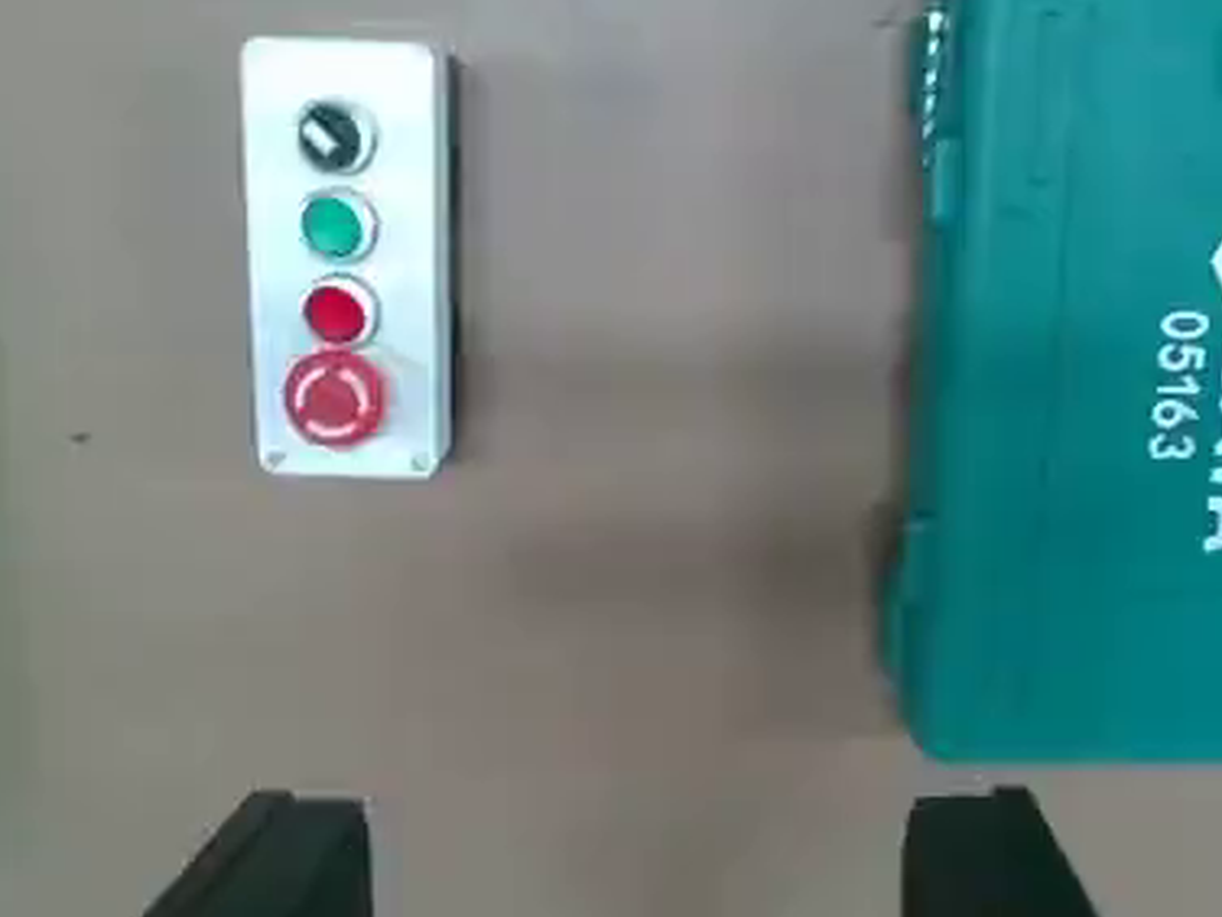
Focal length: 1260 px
Which half of the picture would contain the small red button at (336, 310), left or right, after a flip that keeps the top and bottom edges where they are?
Answer:
right
Which vertical rule-of-thirds line is the small red button at (336, 310) nearer to: left or right?
Answer:
left
